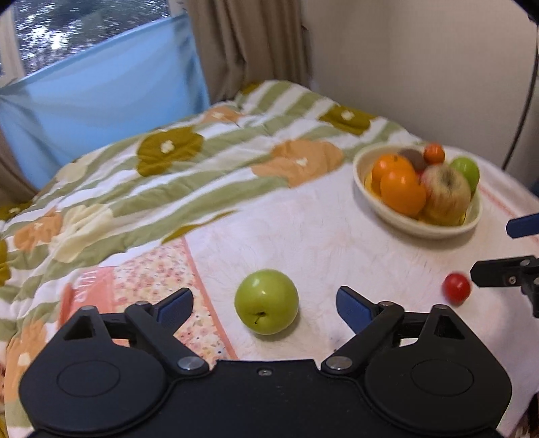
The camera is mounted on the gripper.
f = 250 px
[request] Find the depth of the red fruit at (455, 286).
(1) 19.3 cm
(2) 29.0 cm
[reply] (1) 19.3 cm
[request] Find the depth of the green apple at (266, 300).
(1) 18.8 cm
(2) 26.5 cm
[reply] (1) 18.8 cm
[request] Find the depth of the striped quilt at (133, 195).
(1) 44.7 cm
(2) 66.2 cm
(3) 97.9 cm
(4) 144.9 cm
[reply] (2) 66.2 cm
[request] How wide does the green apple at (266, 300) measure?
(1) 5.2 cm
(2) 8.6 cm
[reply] (1) 5.2 cm
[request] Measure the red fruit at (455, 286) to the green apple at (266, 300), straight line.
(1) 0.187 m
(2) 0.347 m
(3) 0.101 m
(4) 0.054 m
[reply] (1) 0.187 m
